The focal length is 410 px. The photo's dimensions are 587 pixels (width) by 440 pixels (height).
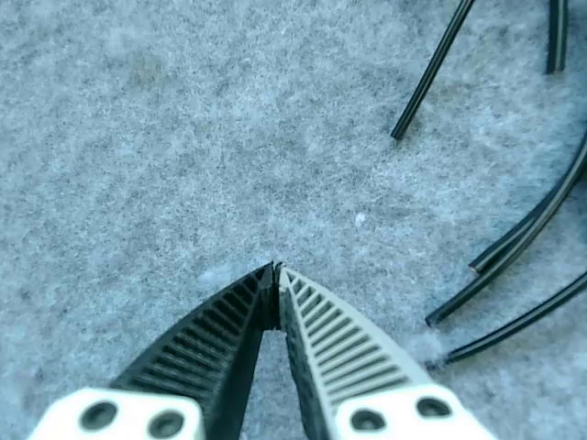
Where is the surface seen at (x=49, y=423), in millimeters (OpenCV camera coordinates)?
(-41, 34, 70)

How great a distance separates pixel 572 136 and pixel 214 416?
0.147 meters

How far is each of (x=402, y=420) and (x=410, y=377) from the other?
1.6cm

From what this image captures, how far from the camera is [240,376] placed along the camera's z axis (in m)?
0.099

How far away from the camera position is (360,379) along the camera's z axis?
0.086 metres

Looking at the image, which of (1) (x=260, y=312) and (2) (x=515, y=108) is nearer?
(1) (x=260, y=312)

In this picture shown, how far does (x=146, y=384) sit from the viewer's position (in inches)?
3.27

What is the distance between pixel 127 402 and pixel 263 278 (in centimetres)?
5.7

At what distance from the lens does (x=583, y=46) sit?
146 millimetres

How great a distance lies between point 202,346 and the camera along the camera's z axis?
0.310 ft

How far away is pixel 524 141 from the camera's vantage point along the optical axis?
5.87 inches

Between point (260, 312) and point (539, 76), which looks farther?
point (539, 76)

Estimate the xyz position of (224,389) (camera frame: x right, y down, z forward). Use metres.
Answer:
(-0.014, 0.035, 0.086)

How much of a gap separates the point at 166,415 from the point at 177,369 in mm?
16

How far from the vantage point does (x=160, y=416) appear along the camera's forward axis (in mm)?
72

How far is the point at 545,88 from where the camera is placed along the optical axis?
0.487ft

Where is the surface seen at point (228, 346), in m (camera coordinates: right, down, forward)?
(-0.015, 0.029, 0.096)

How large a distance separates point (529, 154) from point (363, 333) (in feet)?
0.323

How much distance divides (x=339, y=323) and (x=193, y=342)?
1.36 inches

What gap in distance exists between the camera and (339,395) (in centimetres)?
8.2
